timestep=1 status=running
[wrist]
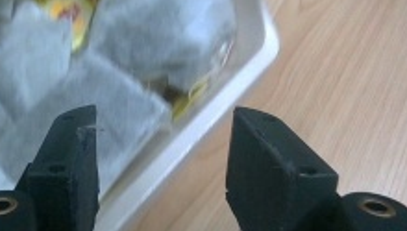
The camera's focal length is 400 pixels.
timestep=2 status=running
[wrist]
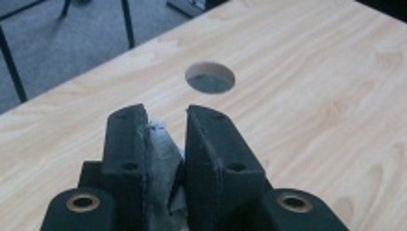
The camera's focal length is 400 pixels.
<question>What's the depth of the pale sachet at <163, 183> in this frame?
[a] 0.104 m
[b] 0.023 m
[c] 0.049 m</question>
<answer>[a]</answer>
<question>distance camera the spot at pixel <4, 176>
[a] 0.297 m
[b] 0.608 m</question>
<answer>[a]</answer>
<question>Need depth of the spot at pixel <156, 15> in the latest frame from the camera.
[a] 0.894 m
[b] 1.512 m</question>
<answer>[b]</answer>
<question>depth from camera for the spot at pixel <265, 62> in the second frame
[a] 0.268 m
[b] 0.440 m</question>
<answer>[b]</answer>
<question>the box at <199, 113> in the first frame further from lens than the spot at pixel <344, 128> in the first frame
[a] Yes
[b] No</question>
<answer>[b]</answer>
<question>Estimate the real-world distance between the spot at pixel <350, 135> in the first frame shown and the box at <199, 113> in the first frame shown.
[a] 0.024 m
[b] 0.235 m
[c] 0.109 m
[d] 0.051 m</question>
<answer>[c]</answer>
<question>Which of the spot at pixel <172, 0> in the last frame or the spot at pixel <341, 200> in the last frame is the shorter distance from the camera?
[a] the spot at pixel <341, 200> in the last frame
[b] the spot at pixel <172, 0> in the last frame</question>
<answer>[a]</answer>
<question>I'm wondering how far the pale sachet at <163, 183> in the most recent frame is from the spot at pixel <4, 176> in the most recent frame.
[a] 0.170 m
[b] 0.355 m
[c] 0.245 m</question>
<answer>[c]</answer>
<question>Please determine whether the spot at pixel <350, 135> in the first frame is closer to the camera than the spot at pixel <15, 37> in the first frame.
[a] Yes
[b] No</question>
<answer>[b]</answer>
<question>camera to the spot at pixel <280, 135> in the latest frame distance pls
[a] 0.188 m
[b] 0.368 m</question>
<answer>[b]</answer>
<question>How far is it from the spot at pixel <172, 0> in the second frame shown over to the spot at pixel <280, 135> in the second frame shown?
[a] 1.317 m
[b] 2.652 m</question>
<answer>[a]</answer>
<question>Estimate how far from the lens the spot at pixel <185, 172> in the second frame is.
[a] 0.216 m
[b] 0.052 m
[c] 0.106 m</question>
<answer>[c]</answer>
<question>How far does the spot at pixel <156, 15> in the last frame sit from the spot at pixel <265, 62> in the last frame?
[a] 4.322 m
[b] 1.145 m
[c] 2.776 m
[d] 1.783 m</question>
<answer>[b]</answer>
